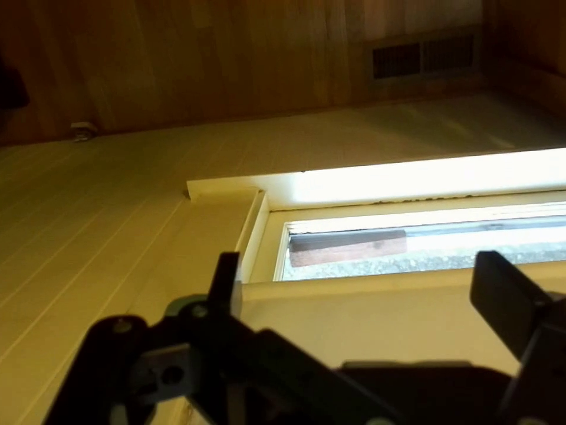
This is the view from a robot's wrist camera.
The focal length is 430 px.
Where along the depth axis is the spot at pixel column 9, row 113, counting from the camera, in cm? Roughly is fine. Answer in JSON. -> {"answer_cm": 148}
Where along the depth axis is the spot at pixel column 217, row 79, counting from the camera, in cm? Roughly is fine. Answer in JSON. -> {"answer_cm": 135}
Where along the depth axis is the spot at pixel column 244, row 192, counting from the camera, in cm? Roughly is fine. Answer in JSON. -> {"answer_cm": 85}
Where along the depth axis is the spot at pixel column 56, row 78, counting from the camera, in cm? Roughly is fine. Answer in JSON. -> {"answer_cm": 140}
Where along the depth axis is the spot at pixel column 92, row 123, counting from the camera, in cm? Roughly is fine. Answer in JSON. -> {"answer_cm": 146}
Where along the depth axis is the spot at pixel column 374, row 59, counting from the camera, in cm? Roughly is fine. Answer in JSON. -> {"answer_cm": 128}
